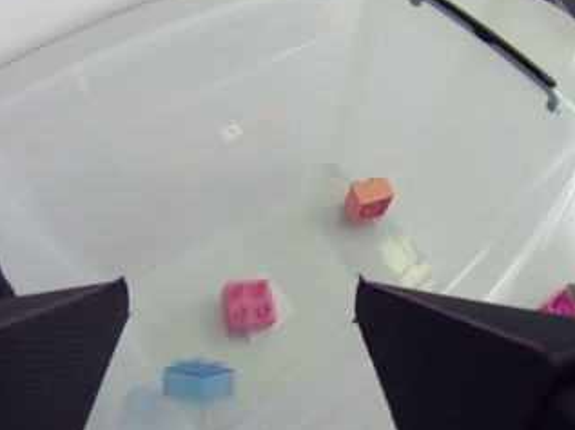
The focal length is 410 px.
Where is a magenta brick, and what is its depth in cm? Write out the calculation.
Position in the image: (247, 294)
Edge pixels: (245, 279), (251, 330)
Span in the image = √((251 − 245)² + (330 − 279)²) = 51 px
True span ≈ 3.7 cm
Distance = focal length × true span / span in the image = 410 × 3.7 / 51 = 29.7 cm
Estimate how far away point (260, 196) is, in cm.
33.1
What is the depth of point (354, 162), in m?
0.354
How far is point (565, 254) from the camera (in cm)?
31.4
